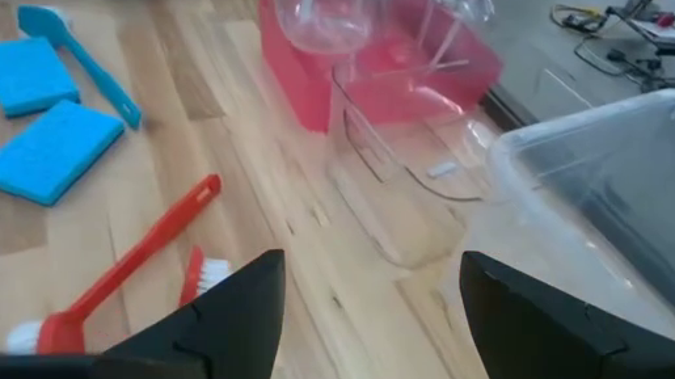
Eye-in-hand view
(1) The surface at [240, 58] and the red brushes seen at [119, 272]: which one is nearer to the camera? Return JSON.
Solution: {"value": "red brushes seen at [119, 272]"}
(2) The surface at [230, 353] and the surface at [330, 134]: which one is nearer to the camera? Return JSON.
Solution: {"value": "surface at [230, 353]"}
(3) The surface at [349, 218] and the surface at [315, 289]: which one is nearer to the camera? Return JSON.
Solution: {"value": "surface at [315, 289]"}
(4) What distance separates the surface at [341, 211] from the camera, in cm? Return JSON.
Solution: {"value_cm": 40.1}
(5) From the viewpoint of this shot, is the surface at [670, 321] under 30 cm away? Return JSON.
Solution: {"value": false}
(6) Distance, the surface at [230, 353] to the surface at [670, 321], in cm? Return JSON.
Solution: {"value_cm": 46.2}
